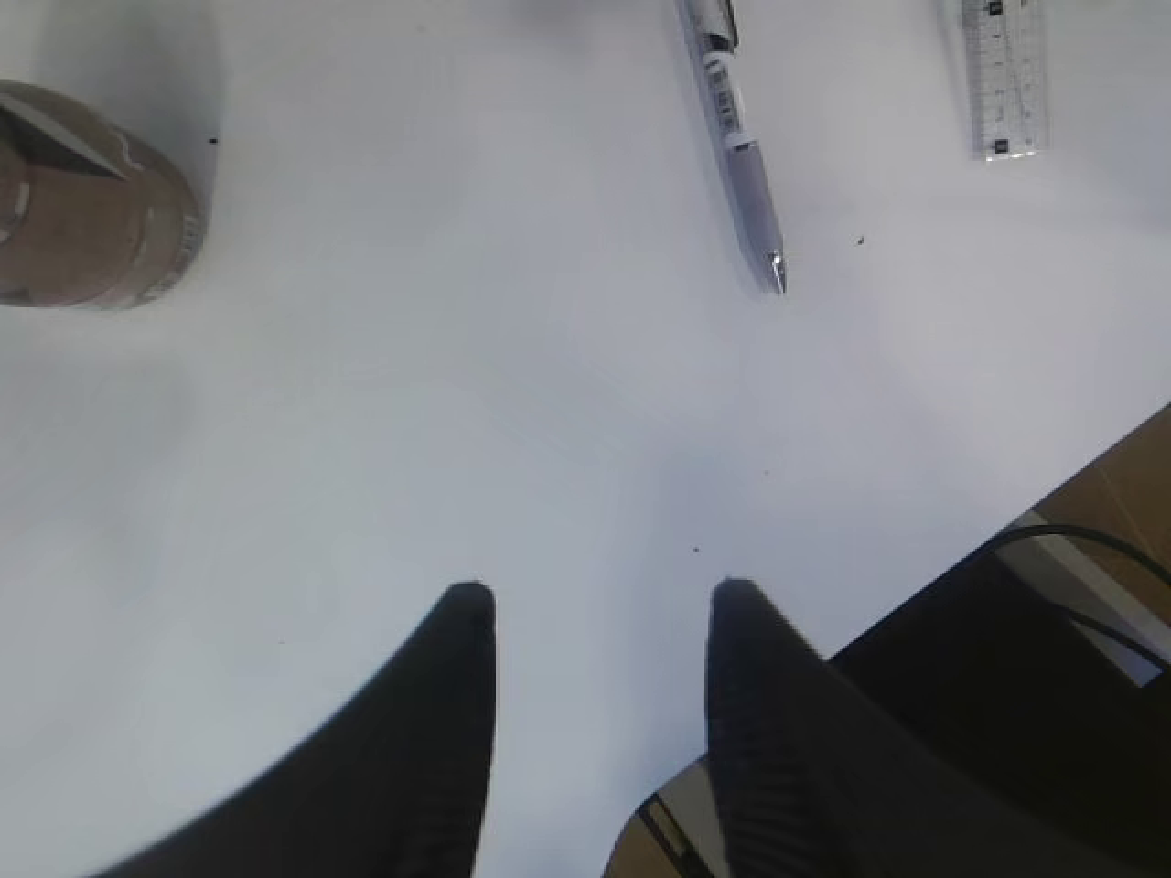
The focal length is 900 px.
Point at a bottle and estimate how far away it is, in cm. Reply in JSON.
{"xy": [99, 214], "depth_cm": 23.1}
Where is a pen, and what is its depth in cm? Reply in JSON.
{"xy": [754, 202], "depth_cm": 33.0}
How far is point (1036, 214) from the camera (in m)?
0.35
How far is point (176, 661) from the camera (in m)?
0.33
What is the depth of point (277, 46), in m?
0.31
